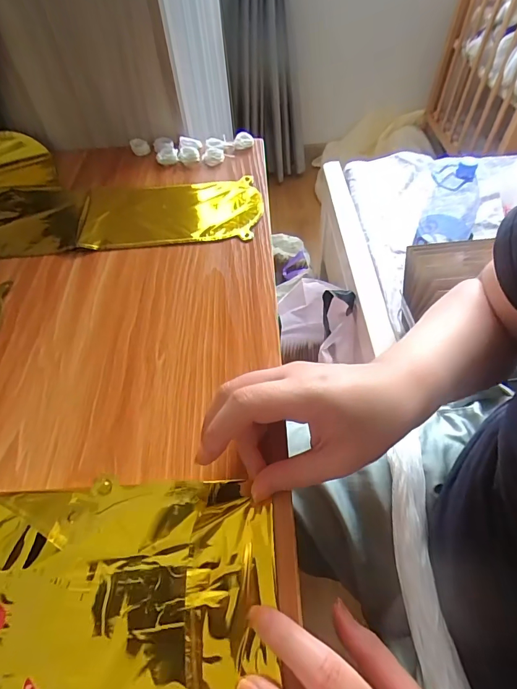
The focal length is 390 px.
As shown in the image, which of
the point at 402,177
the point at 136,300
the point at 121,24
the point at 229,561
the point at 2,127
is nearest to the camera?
the point at 229,561

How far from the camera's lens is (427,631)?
0.361m

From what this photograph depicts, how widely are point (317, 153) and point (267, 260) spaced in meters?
1.772

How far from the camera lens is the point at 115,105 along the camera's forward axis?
52.8 cm

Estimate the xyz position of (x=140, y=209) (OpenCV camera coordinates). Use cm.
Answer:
(-14.2, -16.2, 46.1)

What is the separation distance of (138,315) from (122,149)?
1.078 feet

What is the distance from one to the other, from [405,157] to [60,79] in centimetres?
92.2

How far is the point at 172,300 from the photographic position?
0.369 m

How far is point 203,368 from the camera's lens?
316 millimetres

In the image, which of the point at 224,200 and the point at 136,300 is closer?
the point at 136,300

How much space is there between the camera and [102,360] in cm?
32.4

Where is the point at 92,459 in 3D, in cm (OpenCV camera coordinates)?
(-11.6, 8.0, 27.0)

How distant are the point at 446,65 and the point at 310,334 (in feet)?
3.942

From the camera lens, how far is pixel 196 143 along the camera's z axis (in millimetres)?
536

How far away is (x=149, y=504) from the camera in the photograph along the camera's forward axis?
22.4cm

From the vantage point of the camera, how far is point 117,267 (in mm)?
400

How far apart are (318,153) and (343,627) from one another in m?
2.043

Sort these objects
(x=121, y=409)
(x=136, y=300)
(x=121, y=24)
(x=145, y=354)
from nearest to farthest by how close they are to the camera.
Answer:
(x=121, y=409)
(x=145, y=354)
(x=136, y=300)
(x=121, y=24)

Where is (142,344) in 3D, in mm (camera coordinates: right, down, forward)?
(-100, 0, 333)

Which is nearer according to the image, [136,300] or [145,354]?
[145,354]

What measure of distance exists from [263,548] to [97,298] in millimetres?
271

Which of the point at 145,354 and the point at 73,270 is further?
the point at 73,270

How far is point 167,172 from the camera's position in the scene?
1.673ft
